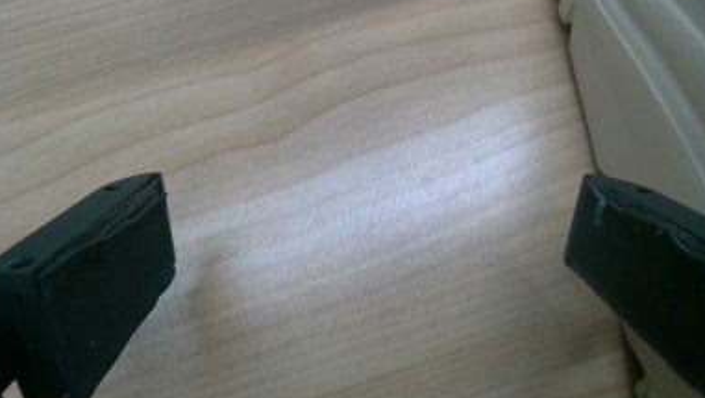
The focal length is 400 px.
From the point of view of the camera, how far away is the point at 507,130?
0.127 m

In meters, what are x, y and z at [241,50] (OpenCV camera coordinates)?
(-0.038, -0.050, 0.134)

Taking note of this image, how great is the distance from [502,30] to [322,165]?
0.267 ft

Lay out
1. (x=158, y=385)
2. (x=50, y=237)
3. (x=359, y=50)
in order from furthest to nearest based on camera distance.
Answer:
(x=359, y=50) → (x=158, y=385) → (x=50, y=237)

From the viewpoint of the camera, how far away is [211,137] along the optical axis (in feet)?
0.400

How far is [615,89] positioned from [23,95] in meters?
0.172

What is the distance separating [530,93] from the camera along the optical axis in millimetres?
132

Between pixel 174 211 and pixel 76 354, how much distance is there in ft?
0.191

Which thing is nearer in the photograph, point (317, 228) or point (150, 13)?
point (317, 228)

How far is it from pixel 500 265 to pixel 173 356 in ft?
0.293

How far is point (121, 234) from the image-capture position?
0.069 meters

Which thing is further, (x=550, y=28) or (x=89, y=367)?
(x=550, y=28)

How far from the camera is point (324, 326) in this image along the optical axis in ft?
0.342

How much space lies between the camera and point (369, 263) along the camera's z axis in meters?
0.110

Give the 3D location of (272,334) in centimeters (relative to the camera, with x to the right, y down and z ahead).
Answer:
(-2.1, 3.5, 10.3)

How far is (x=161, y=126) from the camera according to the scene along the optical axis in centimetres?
12.3

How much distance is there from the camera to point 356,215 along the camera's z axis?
0.115 metres

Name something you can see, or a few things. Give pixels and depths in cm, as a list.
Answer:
- tabletop (396, 200): 11.7 cm
